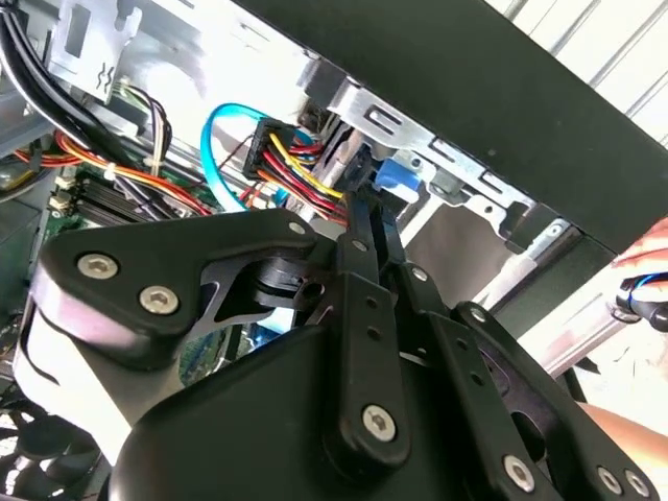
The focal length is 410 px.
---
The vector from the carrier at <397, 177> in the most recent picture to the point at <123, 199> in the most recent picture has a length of 24.5 cm.
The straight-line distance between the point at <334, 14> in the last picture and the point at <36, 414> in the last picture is 39.7 cm.
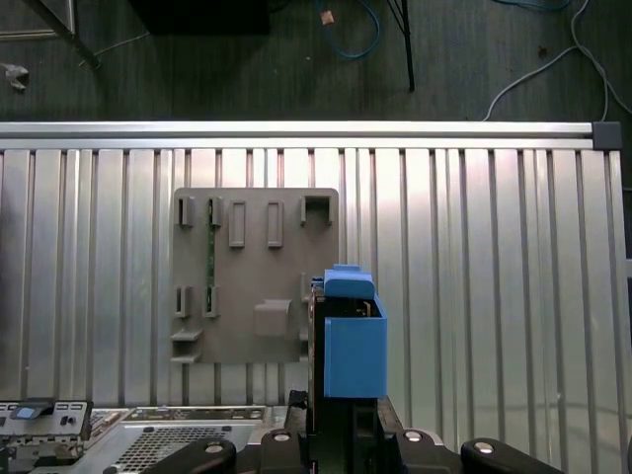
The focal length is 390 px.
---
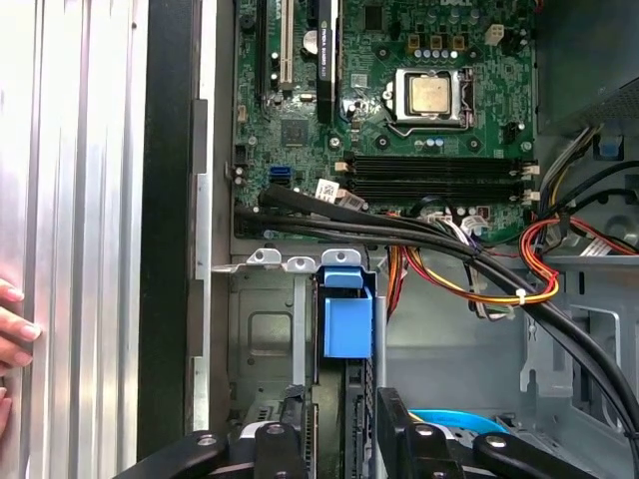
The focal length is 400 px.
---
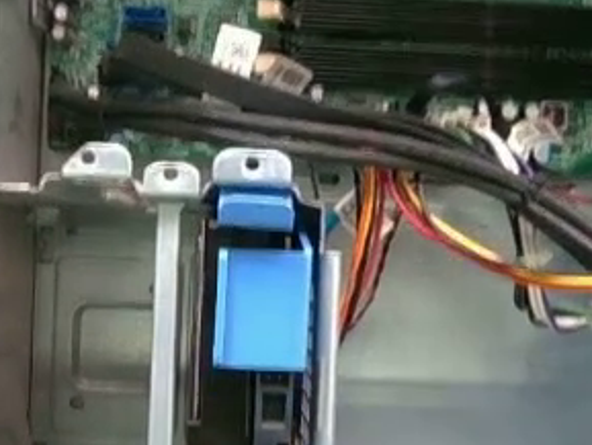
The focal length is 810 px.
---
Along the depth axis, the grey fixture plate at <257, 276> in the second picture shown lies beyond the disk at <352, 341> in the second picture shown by 36.8 cm.
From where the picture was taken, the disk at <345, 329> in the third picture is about 17.3 cm away.
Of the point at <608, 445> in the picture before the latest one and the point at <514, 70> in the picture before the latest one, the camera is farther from the point at <514, 70> in the picture before the latest one.
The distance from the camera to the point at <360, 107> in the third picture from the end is 136.0 cm.
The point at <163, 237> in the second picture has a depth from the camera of 49.2 cm.
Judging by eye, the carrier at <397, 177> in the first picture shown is 15.0 cm from the camera.
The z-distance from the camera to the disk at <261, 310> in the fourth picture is 17.8 cm.
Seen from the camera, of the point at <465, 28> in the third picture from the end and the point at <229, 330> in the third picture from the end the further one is the point at <465, 28> in the third picture from the end.
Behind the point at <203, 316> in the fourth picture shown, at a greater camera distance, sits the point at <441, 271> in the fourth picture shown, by 16.1 cm.
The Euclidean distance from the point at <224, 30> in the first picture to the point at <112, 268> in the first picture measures 8.0 cm.
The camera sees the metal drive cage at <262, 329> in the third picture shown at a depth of 32.4 cm.
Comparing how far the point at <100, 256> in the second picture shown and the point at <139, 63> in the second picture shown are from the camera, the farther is the point at <139, 63> in the second picture shown.
